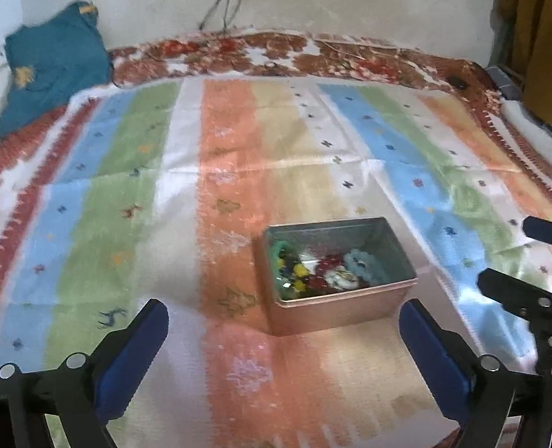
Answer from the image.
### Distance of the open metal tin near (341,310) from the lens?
about 10.0 in

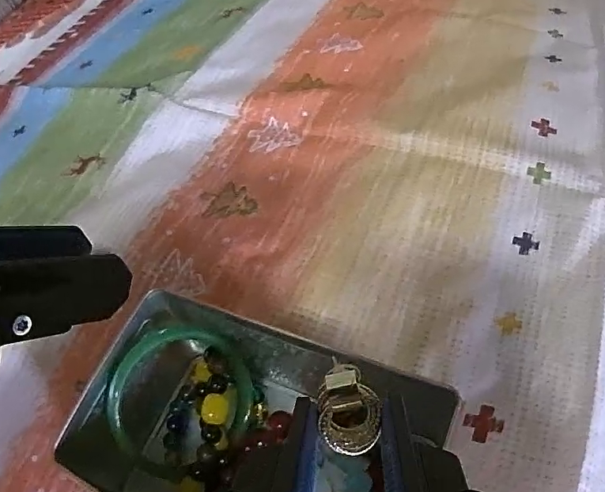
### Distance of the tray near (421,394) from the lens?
about 6.5 in

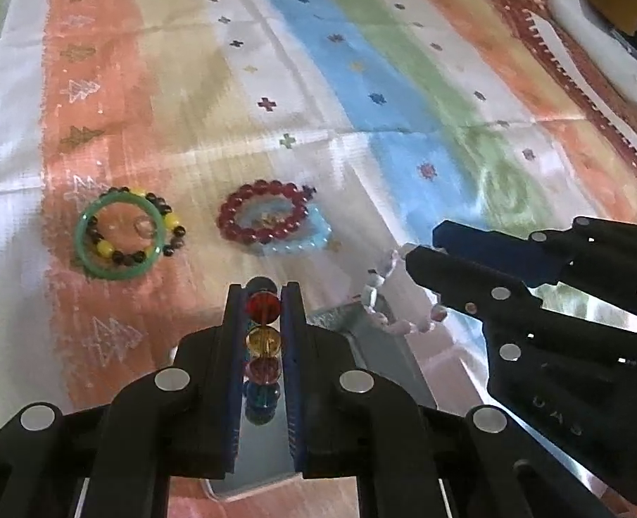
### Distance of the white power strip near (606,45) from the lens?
about 30.2 in

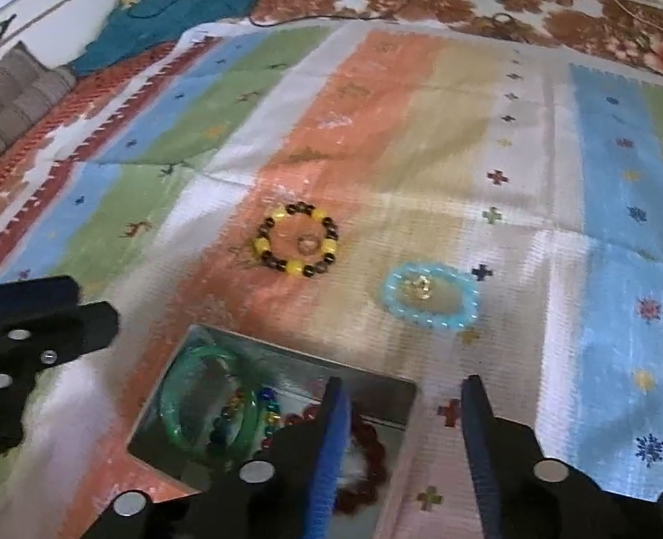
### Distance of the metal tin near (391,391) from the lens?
about 8.4 in

